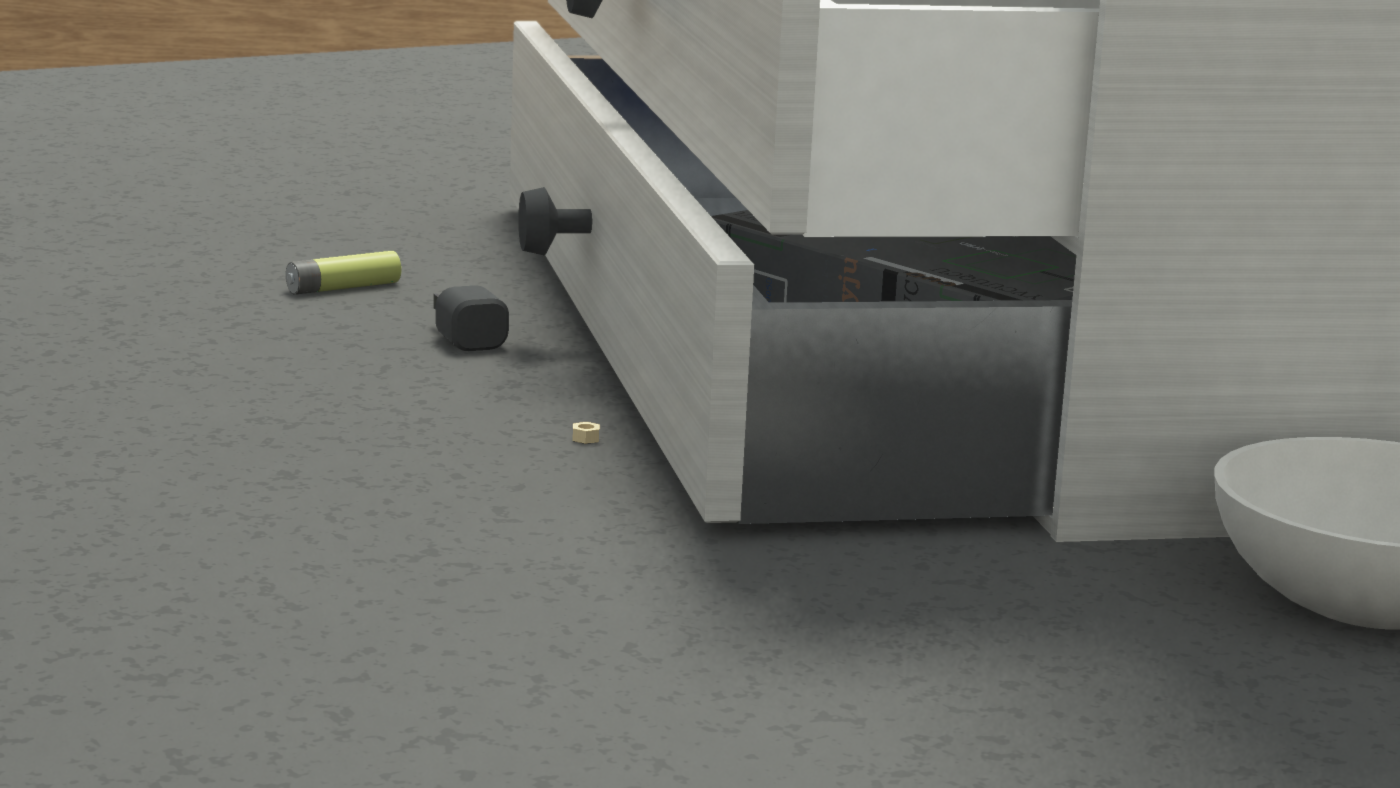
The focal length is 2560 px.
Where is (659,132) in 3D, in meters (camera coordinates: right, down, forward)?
(-0.020, -0.131, 1.282)

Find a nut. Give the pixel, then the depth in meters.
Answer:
(586,432), 0.935 meters

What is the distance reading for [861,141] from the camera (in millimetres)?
815

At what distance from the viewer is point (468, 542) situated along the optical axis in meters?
0.83

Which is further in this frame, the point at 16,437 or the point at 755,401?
the point at 16,437

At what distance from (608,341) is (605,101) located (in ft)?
0.38

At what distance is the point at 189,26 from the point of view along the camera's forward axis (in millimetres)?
4680

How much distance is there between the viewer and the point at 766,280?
0.94 metres

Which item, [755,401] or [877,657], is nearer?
[877,657]

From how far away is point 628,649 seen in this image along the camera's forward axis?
0.76 meters

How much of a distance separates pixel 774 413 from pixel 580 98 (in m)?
0.28

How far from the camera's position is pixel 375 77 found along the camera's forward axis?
1623 mm

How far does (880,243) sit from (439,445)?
6.95 inches

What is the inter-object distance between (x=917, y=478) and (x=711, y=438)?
0.07 meters

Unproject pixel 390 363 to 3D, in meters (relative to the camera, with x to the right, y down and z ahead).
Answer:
(-0.123, -0.012, 1.023)

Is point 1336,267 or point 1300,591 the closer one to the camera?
point 1300,591

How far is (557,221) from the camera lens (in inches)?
41.03

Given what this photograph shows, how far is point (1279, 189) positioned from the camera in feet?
2.75
